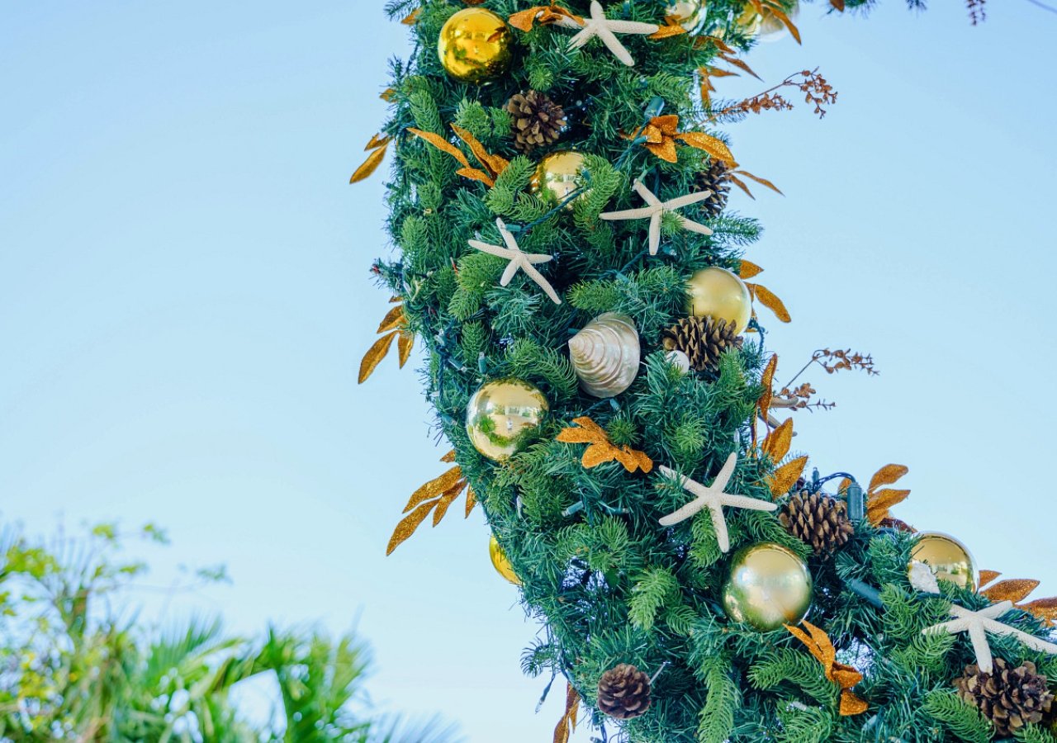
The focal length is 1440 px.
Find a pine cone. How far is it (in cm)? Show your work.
Location: (702, 340)
Endpoints: (664, 338), (742, 343)
Apparent size = sqrt((742 - 664)^2 + (343 - 338)^2) = 78 px
True size ≈ 7.6 cm
Distance from the camera = focal length * true size / apparent size = 1440 * 7.6 / 78 = 140.3 cm
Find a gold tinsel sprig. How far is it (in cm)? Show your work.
Location: (433, 502)
Endpoints: (386, 547), (462, 474)
Apparent size = sqrt((462 - 386)^2 + (547 - 474)^2) = 105 px
True size ≈ 11.2 cm
Distance from the camera = focal length * true size / apparent size = 1440 * 11.2 / 105 = 153.6 cm
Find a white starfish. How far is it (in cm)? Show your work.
Location: (713, 500)
Endpoints: (657, 470), (777, 508)
Apparent size = sqrt((777 - 657)^2 + (508 - 470)^2) = 126 px
True size ≈ 11.4 cm
Distance from the camera = focal length * true size / apparent size = 1440 * 11.4 / 126 = 130.3 cm
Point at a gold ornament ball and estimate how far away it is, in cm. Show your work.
Location: (767, 587)
Endpoints: (727, 581), (810, 593)
Apparent size = sqrt((810 - 727)^2 + (593 - 581)^2) = 84 px
True size ≈ 7.6 cm
Distance from the camera = focal length * true size / apparent size = 1440 * 7.6 / 84 = 130.3 cm
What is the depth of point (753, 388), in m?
1.387
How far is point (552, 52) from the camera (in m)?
1.475
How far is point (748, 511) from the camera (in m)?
1.337
